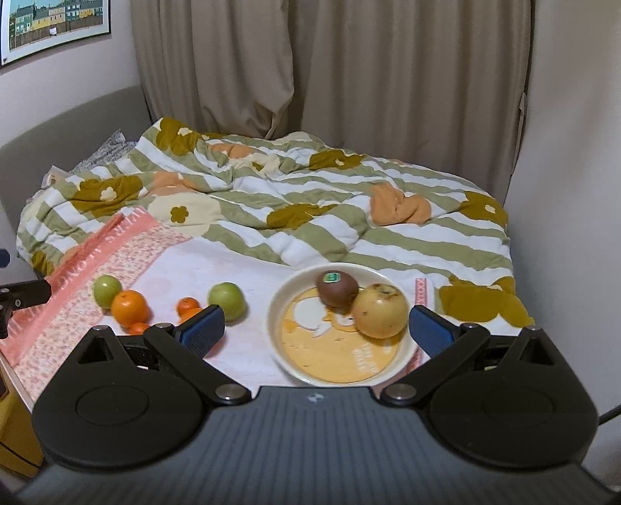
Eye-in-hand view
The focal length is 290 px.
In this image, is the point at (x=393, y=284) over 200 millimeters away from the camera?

Yes.

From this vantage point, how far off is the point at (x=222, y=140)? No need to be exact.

~1338 millimeters.

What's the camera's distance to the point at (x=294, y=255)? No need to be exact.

~726 millimeters.

